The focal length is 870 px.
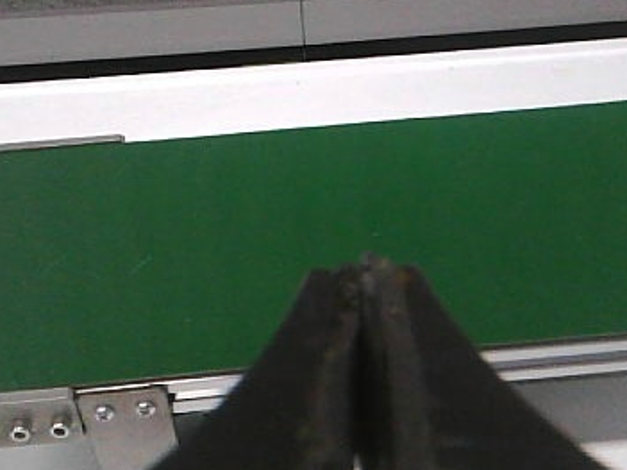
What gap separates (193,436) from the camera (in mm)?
81

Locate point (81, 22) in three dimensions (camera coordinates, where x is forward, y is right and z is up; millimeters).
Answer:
(606, -162, 148)

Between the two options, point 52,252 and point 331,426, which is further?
point 52,252

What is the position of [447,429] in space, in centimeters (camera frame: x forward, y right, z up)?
(7.9, 1.2, -1.7)

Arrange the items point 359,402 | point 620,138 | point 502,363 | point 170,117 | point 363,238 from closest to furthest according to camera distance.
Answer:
1. point 359,402
2. point 502,363
3. point 363,238
4. point 620,138
5. point 170,117

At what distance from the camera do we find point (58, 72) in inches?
24.76

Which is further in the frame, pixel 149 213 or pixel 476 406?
pixel 149 213

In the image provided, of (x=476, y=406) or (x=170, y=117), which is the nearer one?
(x=476, y=406)

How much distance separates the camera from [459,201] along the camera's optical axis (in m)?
0.410

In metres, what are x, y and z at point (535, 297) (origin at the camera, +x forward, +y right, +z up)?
(0.362, 0.091, -0.025)

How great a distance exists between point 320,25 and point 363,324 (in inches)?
21.20

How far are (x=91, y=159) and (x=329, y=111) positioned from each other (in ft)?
0.627

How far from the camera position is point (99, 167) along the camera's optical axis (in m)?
0.445

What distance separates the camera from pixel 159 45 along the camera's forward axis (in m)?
0.622

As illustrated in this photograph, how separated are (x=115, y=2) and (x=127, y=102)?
70mm

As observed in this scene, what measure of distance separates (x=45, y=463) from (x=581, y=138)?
29.3 centimetres

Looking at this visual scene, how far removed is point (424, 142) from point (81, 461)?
8.56 inches

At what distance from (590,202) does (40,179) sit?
0.266 m

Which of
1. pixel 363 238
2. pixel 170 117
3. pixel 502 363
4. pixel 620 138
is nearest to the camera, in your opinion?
pixel 502 363

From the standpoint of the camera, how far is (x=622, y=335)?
34.4cm

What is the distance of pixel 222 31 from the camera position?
61.8 centimetres

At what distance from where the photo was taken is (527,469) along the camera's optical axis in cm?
7.3

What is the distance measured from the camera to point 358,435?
0.103 metres
